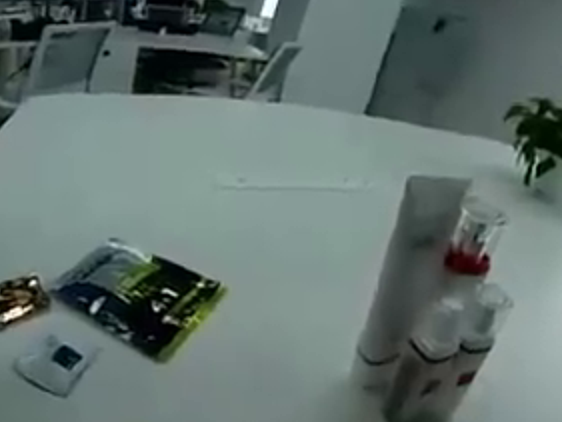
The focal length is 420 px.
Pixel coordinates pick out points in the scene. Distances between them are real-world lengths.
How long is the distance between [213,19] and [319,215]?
12.195 feet

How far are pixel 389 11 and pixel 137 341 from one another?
3.257 metres

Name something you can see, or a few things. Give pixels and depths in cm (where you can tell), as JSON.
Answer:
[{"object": "small white card", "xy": [61, 365], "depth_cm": 30.0}, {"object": "small gold packet", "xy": [17, 305]}]

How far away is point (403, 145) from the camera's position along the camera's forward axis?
1.123 m

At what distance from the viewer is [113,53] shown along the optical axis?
2144 mm

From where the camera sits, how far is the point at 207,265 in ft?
1.505

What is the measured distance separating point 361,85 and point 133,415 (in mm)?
3266

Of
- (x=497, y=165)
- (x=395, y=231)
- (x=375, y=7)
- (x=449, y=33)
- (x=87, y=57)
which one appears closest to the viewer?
(x=395, y=231)

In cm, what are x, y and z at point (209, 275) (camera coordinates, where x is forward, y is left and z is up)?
(44.4, 7.8, -6.5)

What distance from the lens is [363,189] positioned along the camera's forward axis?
0.744 meters

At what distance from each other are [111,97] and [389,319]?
993 mm

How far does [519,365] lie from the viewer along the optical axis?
372 mm

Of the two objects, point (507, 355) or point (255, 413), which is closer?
point (255, 413)

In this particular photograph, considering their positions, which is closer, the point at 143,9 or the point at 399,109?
the point at 143,9

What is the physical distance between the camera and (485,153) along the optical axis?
1.343 metres

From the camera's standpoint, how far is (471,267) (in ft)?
0.943

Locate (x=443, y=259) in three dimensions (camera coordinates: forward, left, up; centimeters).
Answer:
(28.6, -11.6, -3.4)

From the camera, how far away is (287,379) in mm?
328
